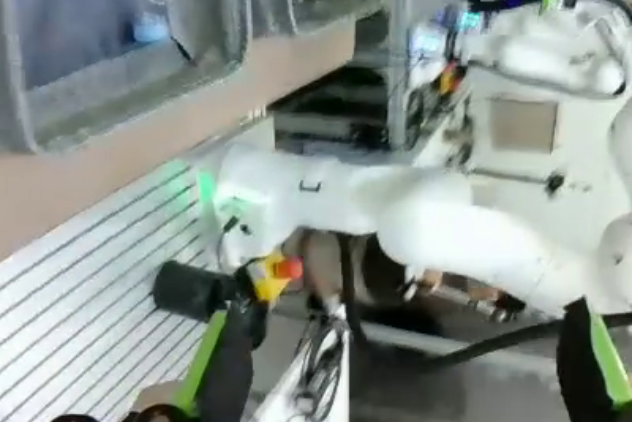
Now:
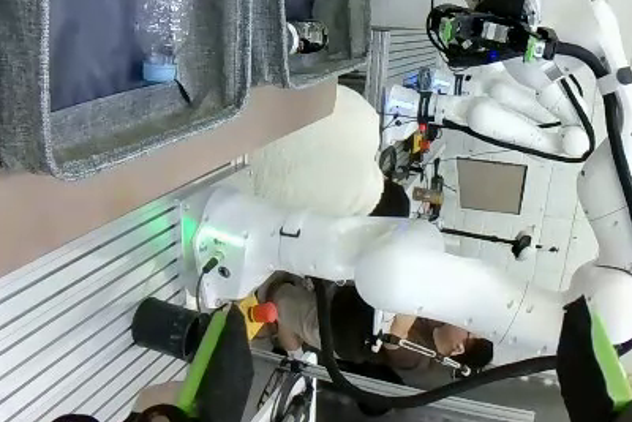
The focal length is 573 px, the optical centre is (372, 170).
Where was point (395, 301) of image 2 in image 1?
[419, 258]
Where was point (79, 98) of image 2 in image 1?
[67, 69]
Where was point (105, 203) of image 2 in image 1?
[105, 173]
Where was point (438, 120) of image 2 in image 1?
[464, 61]
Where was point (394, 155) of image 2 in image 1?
[421, 98]
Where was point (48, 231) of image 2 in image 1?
[45, 209]
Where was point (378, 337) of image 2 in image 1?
[411, 284]
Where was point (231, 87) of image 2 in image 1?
[232, 42]
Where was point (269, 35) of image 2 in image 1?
out of view
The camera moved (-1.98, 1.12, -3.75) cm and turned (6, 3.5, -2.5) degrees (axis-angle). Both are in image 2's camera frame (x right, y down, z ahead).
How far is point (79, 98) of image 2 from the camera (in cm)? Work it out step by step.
In image 1: (67, 69)
Lens distortion: too large to triangulate
Estimated depth ~ 44.8 cm
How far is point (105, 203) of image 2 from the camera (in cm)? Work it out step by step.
In image 1: (105, 173)
Lens distortion: too large to triangulate
Estimated depth ~ 50.8 cm
